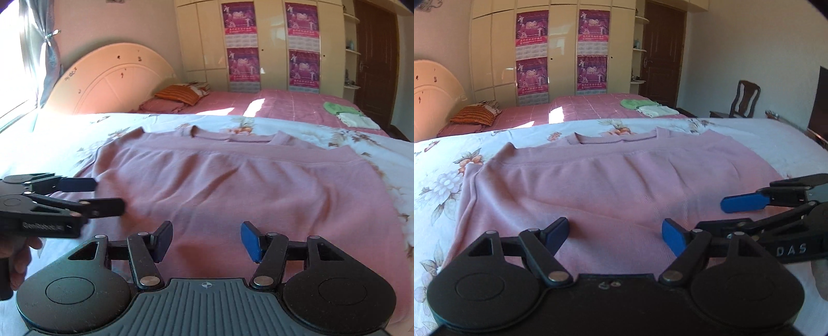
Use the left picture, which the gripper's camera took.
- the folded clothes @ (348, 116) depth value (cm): 100
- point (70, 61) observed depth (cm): 87
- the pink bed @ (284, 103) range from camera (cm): 130
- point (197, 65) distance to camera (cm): 219
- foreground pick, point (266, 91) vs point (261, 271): point (261, 271)
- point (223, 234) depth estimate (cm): 18
